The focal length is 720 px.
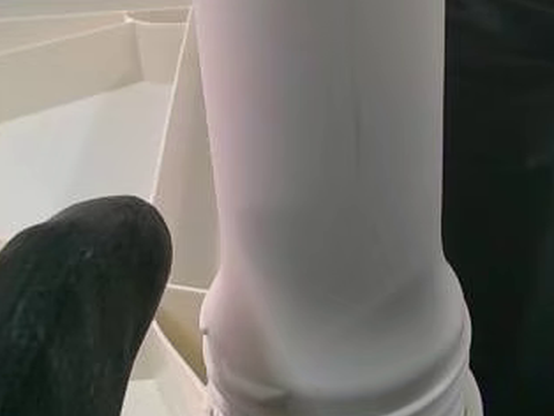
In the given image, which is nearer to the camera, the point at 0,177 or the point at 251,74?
the point at 251,74

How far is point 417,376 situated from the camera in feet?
0.370

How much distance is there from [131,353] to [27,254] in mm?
25

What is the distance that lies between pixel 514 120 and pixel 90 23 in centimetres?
23.3

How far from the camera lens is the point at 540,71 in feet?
1.230

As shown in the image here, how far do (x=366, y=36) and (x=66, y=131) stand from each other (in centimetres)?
30.6

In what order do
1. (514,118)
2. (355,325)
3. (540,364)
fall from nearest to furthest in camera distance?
(355,325)
(540,364)
(514,118)

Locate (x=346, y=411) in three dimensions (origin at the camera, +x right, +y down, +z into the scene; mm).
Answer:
(11, 31, 113)

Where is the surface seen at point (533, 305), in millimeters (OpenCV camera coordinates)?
(77, 29, 212)

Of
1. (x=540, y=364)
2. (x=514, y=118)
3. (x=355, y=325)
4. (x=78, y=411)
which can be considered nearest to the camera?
(x=78, y=411)

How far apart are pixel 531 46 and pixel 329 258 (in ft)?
1.164

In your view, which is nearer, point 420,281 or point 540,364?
point 420,281

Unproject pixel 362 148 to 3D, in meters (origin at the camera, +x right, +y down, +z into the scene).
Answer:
(0.012, -0.008, 0.095)

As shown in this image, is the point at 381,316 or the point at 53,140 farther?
the point at 53,140

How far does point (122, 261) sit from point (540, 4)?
18.27 inches

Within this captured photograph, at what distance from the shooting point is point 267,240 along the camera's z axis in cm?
10.2

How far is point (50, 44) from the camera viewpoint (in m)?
0.364

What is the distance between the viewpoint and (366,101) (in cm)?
9.2

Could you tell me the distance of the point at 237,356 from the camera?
113mm

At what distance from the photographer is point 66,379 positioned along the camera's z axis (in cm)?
7.2

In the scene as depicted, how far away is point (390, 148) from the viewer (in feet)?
0.317

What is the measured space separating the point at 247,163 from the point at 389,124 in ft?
0.066

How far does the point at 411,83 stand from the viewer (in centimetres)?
9.5
